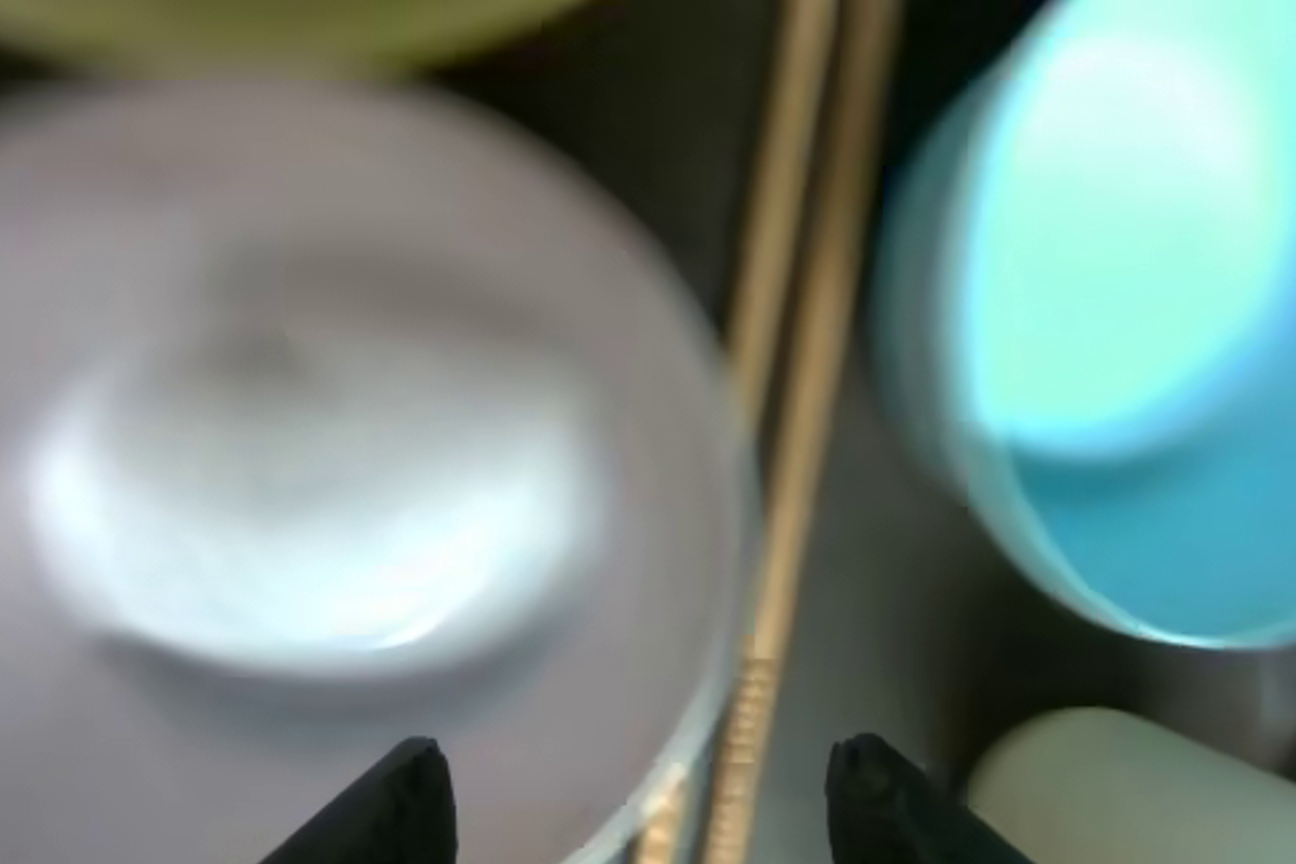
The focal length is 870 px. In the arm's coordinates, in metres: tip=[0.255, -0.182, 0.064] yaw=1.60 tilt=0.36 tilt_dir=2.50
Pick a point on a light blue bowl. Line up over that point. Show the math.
Light blue bowl: pixel (1214, 316)
Spot straight below the gripper: (541, 589)
Offset right in the picture: about 0.144 m
Offset up in the picture: about 0.053 m
Picture right, in the arm's axes = (cos(yaw), sin(yaw)) = (cos(1.60), sin(1.60)) = (-0.029, 1.000)
Picture up, in the arm's axes = (-sin(yaw), cos(yaw)) = (-1.000, -0.029)
Move = offset right * picture right + offset up * picture up = 0.144 * (-0.029, 1.000) + 0.053 * (-1.000, -0.029) = (-0.057, 0.142) m
Target = tip + move = (0.255, -0.182) + (-0.057, 0.142) = (0.198, -0.040) m
Length of the move = sqrt((-0.057)^2 + 0.142^2) = 0.153 m
Lined up to begin with (within 0.02 m)? 0.153 >= 0.02, so no
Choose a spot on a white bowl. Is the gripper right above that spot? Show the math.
White bowl: pixel (257, 502)
Spot straight below the gripper: (541, 589)
Offset right in the picture: about -0.048 m
Offset up in the picture: about 0.018 m
Picture right, in the arm's axes = (cos(yaw), sin(yaw)) = (cos(1.60), sin(1.60)) = (-0.029, 1.000)
Picture up, in the arm's axes = (-sin(yaw), cos(yaw)) = (-1.000, -0.029)
Move = offset right * picture right + offset up * picture up = -0.048 * (-0.029, 1.000) + 0.018 * (-1.000, -0.029) = (-0.017, -0.049) m
Target = tip + move = (0.255, -0.182) + (-0.017, -0.049) = (0.238, -0.231) m
Length of the move = sqrt((-0.017)^2 + (-0.049)^2) = 0.052 m
Lined up (within 0.02 m)? 0.052 >= 0.02, so no
